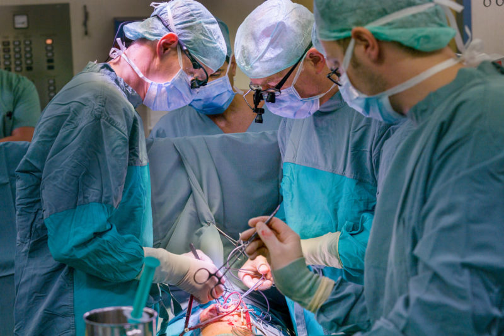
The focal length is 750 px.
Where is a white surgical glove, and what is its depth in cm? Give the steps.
Pixel: (186, 273)
Edge pixels: (143, 251), (223, 290)
Apparent size = √((223 - 143)² + (290 - 251)²) = 89 px
Real size ≈ 17.7 cm
Distance = focal length × real size / apparent size = 750 × 17.7 / 89 = 149.2 cm
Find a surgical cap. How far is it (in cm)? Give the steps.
Pixel: (225, 36)
Edge pixels: (217, 17), (230, 57)
Apparent size = √((230 - 217)² + (57 - 17)²) = 42 px
Real size ≈ 11.6 cm
Distance = focal length × real size / apparent size = 750 × 11.6 / 42 = 207.1 cm
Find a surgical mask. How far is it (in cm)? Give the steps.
Pixel: (162, 90)
Edge pixels: (111, 50), (188, 104)
Apparent size = √((188 - 111)² + (104 - 50)²) = 94 px
Real size ≈ 20.2 cm
Distance = focal length × real size / apparent size = 750 × 20.2 / 94 = 161.2 cm
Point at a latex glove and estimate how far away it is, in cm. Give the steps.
Pixel: (288, 263)
Edge pixels: (252, 219), (320, 304)
Apparent size = √((320 - 252)² + (304 - 219)²) = 109 px
Real size ≈ 17.9 cm
Distance = focal length × real size / apparent size = 750 × 17.9 / 109 = 123.2 cm
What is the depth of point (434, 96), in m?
1.103
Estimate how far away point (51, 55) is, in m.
2.220
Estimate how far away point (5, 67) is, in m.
2.238
